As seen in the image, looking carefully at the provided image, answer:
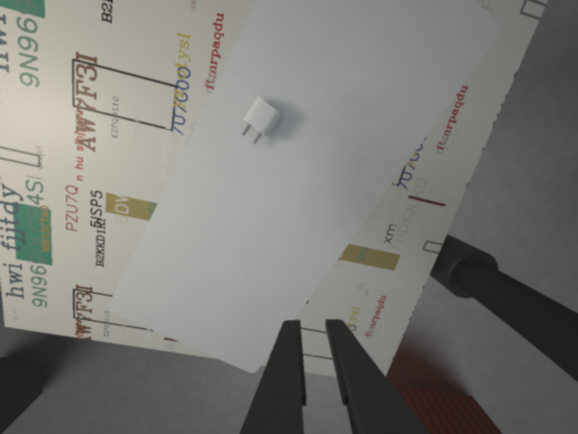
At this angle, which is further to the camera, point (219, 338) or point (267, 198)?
point (219, 338)

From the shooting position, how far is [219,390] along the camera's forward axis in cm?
132.0

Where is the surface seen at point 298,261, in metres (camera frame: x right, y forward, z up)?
(0.016, 0.394, -0.077)

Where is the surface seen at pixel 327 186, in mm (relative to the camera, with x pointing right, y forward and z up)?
(60, 362, 48)

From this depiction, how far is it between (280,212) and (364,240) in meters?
0.15

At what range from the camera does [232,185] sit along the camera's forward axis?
1.167 ft

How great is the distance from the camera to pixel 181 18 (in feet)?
0.98

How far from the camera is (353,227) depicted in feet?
1.25

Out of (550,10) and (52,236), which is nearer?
(52,236)

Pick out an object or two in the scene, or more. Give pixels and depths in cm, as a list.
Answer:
- plug (261, 117): 31.0 cm

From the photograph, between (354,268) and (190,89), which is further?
(354,268)

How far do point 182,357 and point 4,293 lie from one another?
3.528 ft

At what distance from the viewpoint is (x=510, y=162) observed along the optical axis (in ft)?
3.40

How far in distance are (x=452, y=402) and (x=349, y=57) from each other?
6.038 ft

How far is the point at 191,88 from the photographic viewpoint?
0.32 meters

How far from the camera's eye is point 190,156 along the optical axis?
0.34 meters

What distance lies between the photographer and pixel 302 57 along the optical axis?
12.36 inches

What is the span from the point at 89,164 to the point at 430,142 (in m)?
0.51
